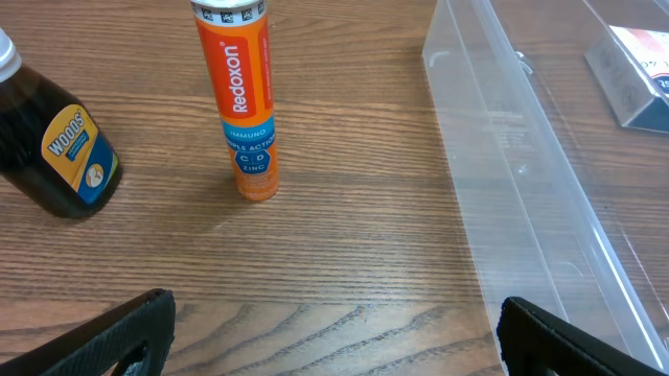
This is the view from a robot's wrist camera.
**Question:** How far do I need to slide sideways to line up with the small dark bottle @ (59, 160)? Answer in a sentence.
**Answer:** For the fingers to line up with the small dark bottle @ (59, 160), the hand should shift 13.9 cm to the left.

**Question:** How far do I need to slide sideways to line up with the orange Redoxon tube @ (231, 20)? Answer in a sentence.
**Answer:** For the fingers to line up with the orange Redoxon tube @ (231, 20), the hand should shift 3.6 cm to the left.

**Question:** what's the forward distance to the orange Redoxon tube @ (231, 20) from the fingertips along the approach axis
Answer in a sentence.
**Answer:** Along the tool axis, the orange Redoxon tube @ (231, 20) sits beyond the tool tip by 6.3 cm.

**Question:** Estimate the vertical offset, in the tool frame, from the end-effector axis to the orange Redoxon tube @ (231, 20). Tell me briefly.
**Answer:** It's 7.3 cm up.

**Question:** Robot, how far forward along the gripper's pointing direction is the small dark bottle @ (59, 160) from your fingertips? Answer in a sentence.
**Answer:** Depth-wise, along the approach, the small dark bottle @ (59, 160) lies in front of the fingers by 8.7 cm.

